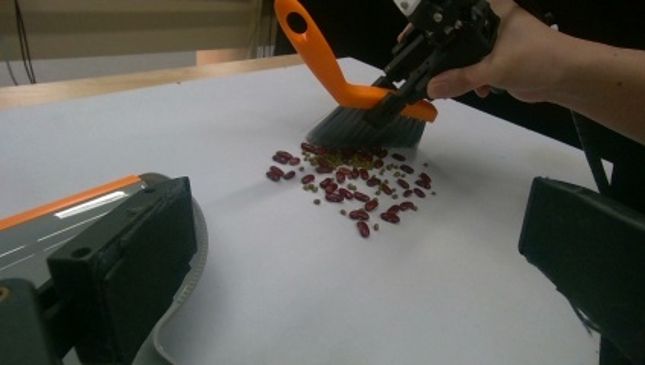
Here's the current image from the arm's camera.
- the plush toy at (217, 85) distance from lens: no plush toy visible
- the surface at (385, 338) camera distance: 19.5 cm
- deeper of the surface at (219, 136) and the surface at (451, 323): the surface at (219, 136)
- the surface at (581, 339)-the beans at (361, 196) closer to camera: the surface at (581, 339)
